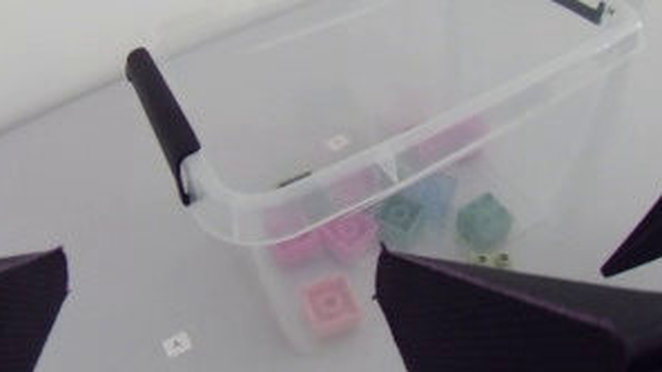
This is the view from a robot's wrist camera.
### Let me know the depth of the spot at pixel 215,259.
(a) 38.1 centimetres
(b) 81.6 centimetres
a

### distance from camera to the spot at pixel 74,217?
(a) 41.7 centimetres
(b) 22.3 centimetres
a

### i need the depth for the spot at pixel 85,177
(a) 45.5 centimetres
(b) 72.6 centimetres
a

### Distance from camera to the spot at pixel 594,186: does it exceed 54 centimetres?
(a) No
(b) Yes
a

### Calculate the distance from the spot at pixel 215,259 to the spot at pixel 397,23.
(a) 23.2 centimetres
(b) 11.8 centimetres
(c) 45.7 centimetres
a

### The spot at pixel 359,23 is how far from the camera?
(a) 35.9 centimetres
(b) 10.2 centimetres
(c) 19.2 centimetres
a

### I want to know how far the spot at pixel 397,23 is from the camera.
(a) 37.9 centimetres
(b) 17.9 centimetres
a

